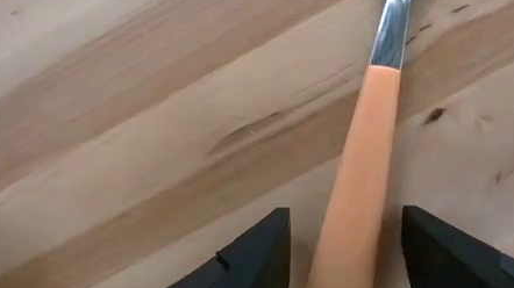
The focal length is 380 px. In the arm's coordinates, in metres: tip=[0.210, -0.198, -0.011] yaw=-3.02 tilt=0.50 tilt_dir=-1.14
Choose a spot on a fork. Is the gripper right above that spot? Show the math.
Fork: at (361, 180)
Going straight down, the gripper lands at: (351, 221)
Gap right in the image ≈ 0.003 m
Gap up in the image ≈ 0.012 m
Image right, in the arm's axes = (cos(yaw), sin(yaw)) = (cos(-3.02), sin(-3.02)) = (-0.993, -0.121)
Image up, in the arm's axes = (-sin(yaw), cos(yaw)) = (0.121, -0.993)
Move = gap right × image right + gap up × image up = 0.003 × (-0.993, -0.121) + 0.012 × (0.121, -0.993) = (-0.002, -0.012) m
Goal = tip + move = (0.210, -0.198) + (-0.002, -0.012) = (0.208, -0.210) m
Length of the move = √((-0.002)² + (-0.012)²) = 0.012 m
Lined up (within 0.02 m)? 0.012 < 0.02, so yes
